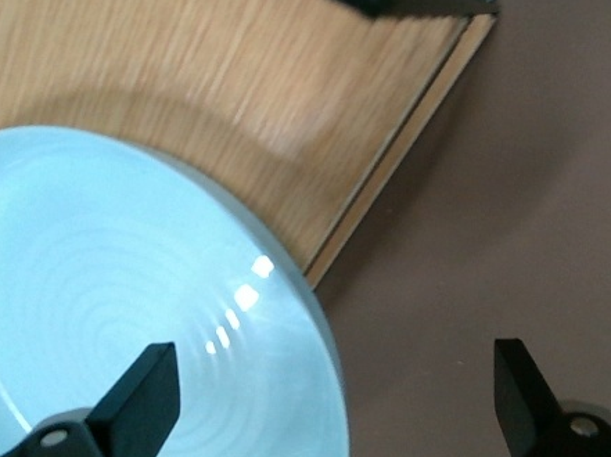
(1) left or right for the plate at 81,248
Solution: Looks like left.
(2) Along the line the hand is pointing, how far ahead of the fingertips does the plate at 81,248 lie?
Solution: 2.9 cm more.
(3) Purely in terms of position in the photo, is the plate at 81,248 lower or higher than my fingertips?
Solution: The plate at 81,248 is higher in the photo.
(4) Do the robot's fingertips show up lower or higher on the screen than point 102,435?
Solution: In the image, the robot's fingertips appear higher than point 102,435.
